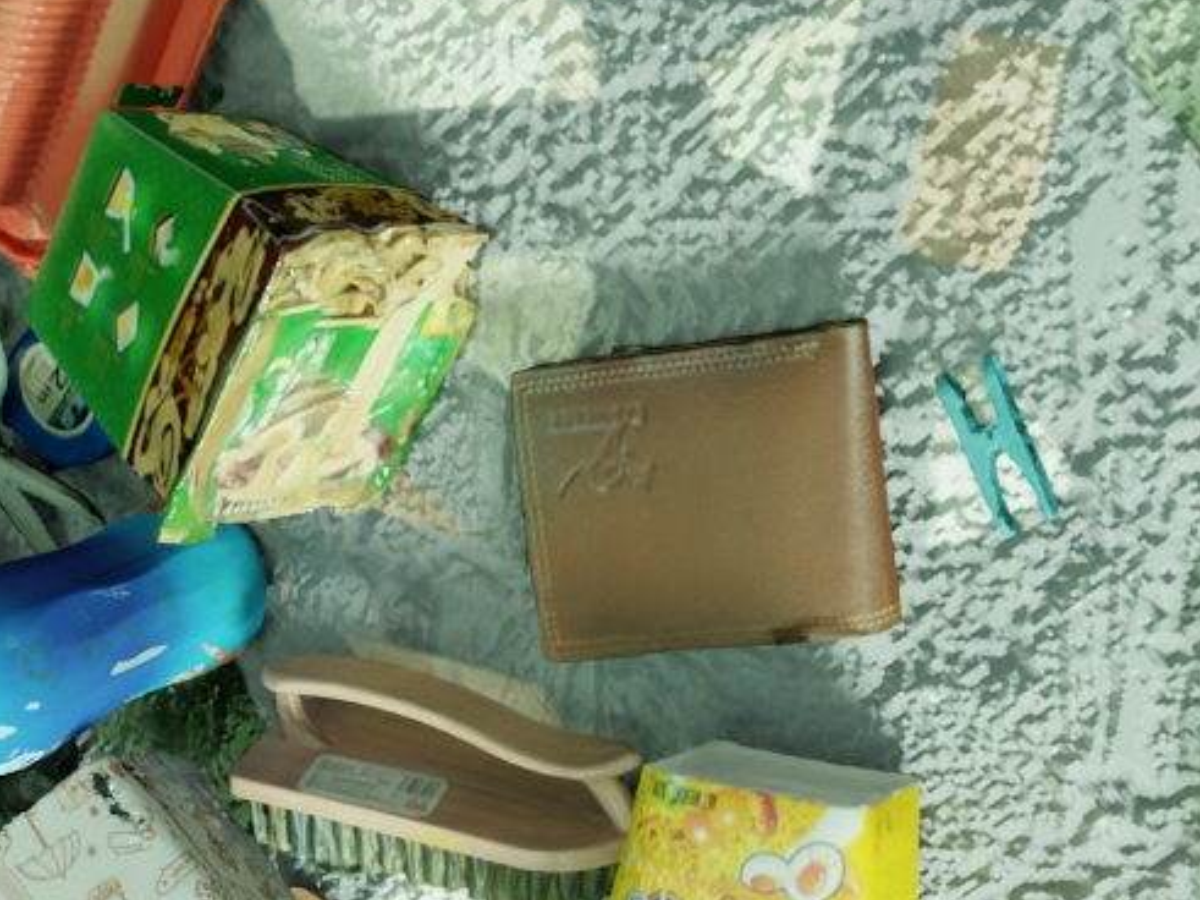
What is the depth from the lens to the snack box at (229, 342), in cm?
74.0
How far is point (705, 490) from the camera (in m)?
0.711
